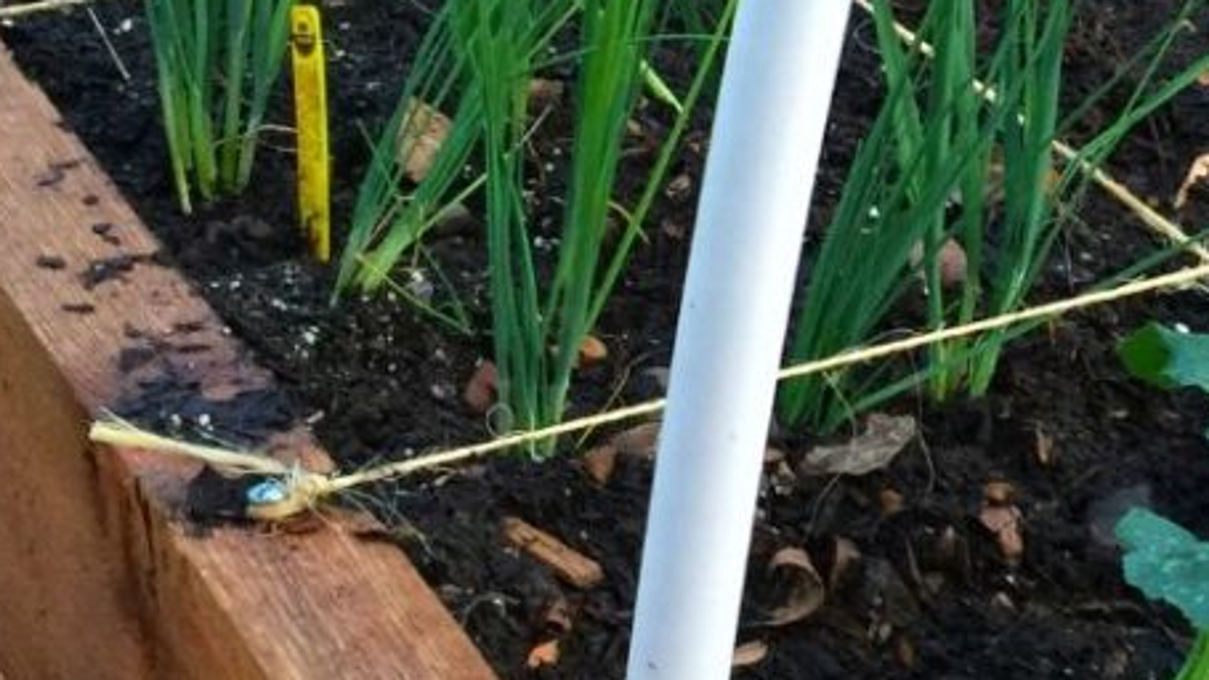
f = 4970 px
[request] With the gripper opened to 0.026 metres, will the yellow plant marker at (312, 134) fit between the fingers?
[reply] yes
[request] How far does the camera sit from the yellow plant marker at (312, 134)? Measure in m.
[reply] around 1.91 metres
